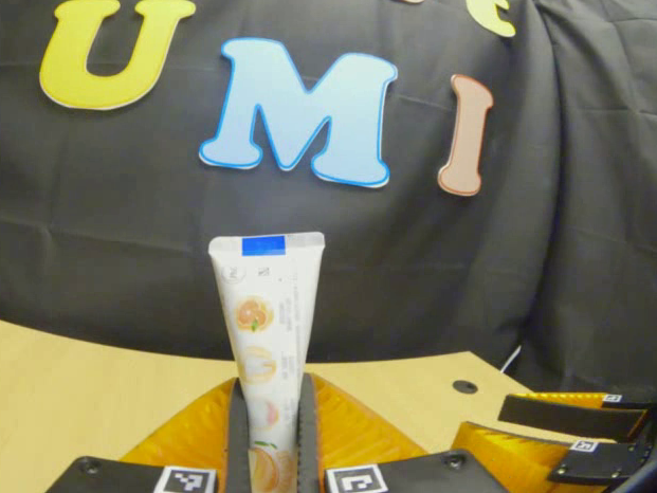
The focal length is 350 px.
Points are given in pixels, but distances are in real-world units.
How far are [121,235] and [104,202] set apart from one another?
8.6cm

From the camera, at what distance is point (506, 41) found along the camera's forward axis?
0.84m

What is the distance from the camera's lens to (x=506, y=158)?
89.5 centimetres

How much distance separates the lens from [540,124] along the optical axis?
882mm

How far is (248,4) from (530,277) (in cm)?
116.0

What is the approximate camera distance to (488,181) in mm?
882

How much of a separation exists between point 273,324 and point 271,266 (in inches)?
0.81

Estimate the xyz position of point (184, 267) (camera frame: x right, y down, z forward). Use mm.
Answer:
(-297, 52, 659)

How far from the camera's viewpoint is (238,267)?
0.09m

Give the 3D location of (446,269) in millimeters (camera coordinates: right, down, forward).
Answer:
(323, 72, 879)

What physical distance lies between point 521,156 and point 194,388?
1078 millimetres

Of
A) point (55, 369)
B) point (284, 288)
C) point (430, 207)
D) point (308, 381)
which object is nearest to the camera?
point (284, 288)

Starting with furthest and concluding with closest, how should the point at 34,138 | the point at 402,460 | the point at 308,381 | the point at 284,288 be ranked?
the point at 34,138, the point at 308,381, the point at 284,288, the point at 402,460

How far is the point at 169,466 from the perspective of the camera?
6.4cm

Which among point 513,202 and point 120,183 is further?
point 513,202

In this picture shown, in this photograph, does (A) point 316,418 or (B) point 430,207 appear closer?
(A) point 316,418

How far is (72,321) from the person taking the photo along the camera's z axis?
588 millimetres

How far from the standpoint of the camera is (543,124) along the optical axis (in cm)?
88.4

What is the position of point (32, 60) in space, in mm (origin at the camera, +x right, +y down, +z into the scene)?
(-636, -467, 417)

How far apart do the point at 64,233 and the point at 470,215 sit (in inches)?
39.19

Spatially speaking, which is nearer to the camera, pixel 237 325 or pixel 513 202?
pixel 237 325

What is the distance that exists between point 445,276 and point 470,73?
25.90 inches

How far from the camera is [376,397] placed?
0.57 m
